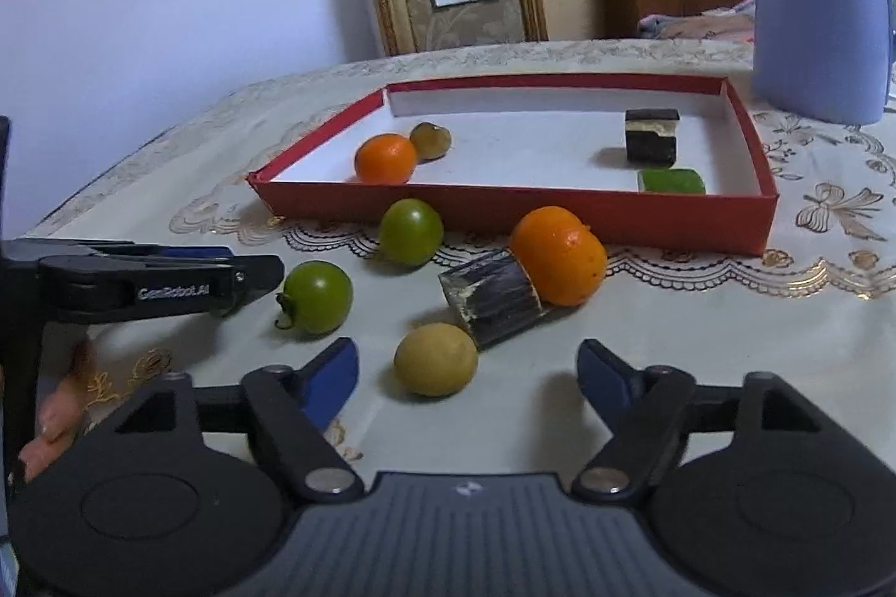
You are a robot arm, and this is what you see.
As the image shows it, is the small yellow fruit at (x=436, y=356) left or right of the blue kettle?
=> Left
In this photo, which way must the red tray at (x=534, y=141) travel vertically to reach the small yellow fruit at (x=436, y=356): up or down?
=> Down
would the blue kettle travel farther from the camera or closer to it on its way to the small yellow fruit at (x=436, y=356)?
=> Closer
For the red tray at (x=534, y=141) to end up at the blue kettle, does it shift right or left?
=> Right
which direction does the orange at (x=387, y=158) need to be dragged to reach the blue kettle, right or left?
=> Right
From where the camera sits, is the small yellow fruit at (x=436, y=356) farther or closer than the red tray at (x=534, y=141)?
=> Closer
Assess: is the small yellow fruit at (x=436, y=356) narrow enough for a finger spread of 0.06 m?
=> Yes
To get to the small yellow fruit at (x=436, y=356), which way along the depth axis does the orange at (x=387, y=158) move, closer to the camera or farther from it?
=> Closer
